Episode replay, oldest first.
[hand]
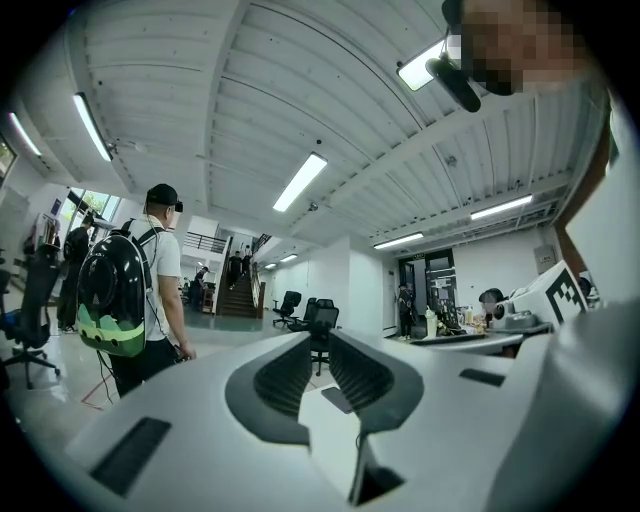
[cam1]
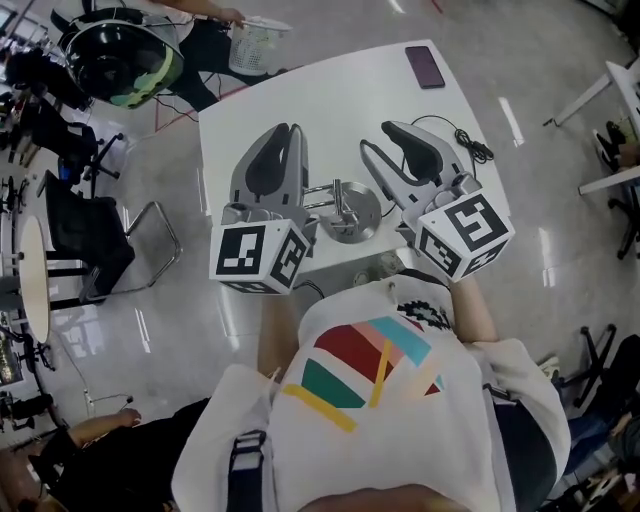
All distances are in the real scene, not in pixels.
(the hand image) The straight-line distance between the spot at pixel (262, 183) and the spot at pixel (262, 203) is 0.61 m.
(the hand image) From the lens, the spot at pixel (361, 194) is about 2.47 m away.
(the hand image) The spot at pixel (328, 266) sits 4.20 m from the camera.
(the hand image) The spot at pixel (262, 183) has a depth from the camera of 2.28 m.
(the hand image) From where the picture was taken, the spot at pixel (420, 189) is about 2.15 m away.
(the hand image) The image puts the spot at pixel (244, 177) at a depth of 2.12 m.
